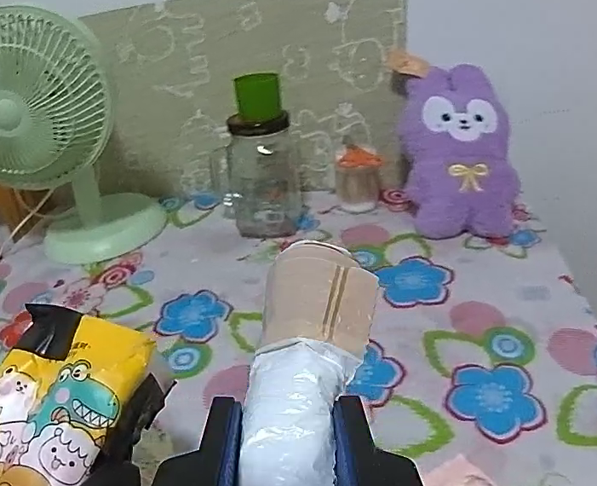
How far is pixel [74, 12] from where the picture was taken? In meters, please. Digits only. 0.636
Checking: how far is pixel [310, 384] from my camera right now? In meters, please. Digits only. 0.112
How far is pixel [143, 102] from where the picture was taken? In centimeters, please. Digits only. 69.8
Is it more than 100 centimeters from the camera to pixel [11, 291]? no
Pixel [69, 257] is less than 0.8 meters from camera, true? yes
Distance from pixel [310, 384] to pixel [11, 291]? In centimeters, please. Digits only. 57.3
